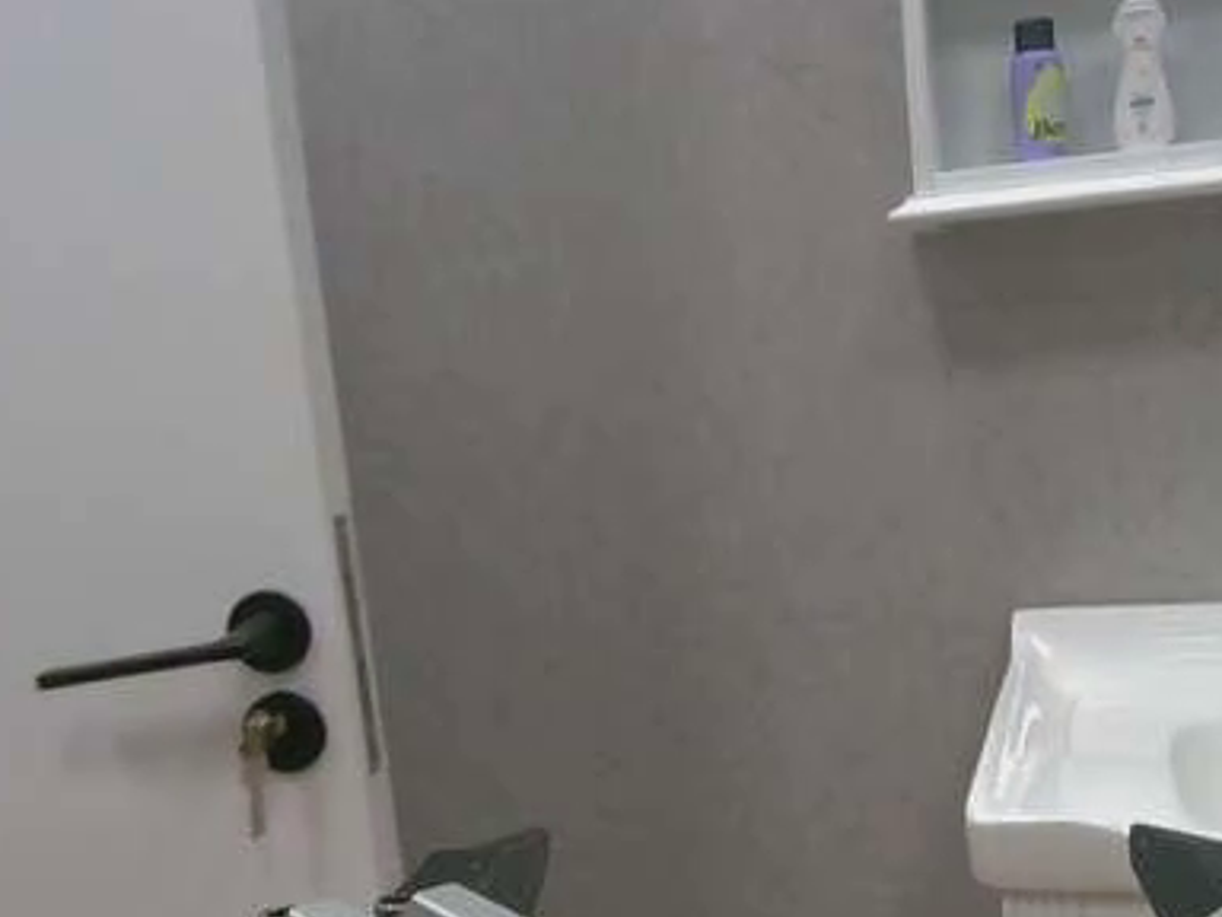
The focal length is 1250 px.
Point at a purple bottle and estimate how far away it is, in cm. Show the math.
Position in the image: (1039, 68)
Edges: (1040, 17), (1040, 157)
Size in the image = 157 - 17 = 140 px
Real size ≈ 11.8 cm
Distance = focal length * real size / size in the image = 1250 * 11.8 / 140 = 105.4 cm
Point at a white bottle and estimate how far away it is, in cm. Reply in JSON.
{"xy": [1144, 116], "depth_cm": 102.7}
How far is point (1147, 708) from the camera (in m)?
1.085
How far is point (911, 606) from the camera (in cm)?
123.9
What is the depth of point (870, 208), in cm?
117.9
